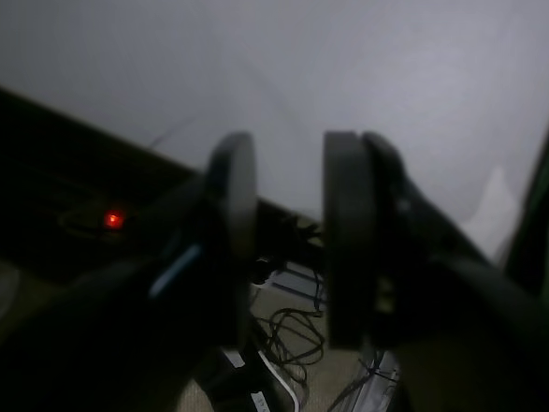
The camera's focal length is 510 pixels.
whats closer to the camera pixel (356, 392) or pixel (498, 37)
Reply in plain English. Between pixel (356, 392) and pixel (498, 37), the one that comes first in depth is pixel (498, 37).
distance camera pixel (481, 395)
Reply in plain English. The distance from the camera to pixel (481, 395) is 6.6 centimetres.
distance camera pixel (2, 267)
Reply in plain English. In camera coordinates, pixel (2, 267) has a depth of 79.0 centimetres.
Pixel (464, 121) to pixel (183, 104), how far? Reply in plain English. Pixel (464, 121) and pixel (183, 104) sit about 8.5 centimetres from each other.
